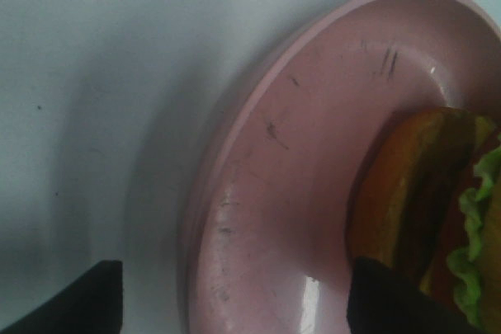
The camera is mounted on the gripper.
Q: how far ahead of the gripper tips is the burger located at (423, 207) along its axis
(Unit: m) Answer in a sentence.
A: Along the tool axis, the burger located at (423, 207) sits beyond the tool tip by 0.047 meters.
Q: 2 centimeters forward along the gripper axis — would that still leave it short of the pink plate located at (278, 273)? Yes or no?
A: Yes
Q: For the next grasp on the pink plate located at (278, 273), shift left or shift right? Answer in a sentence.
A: Relative to my fingers, the pink plate located at (278, 273) is on my right.
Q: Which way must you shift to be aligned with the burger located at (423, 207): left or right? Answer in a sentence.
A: Measured against the claw, the burger located at (423, 207) lies right.
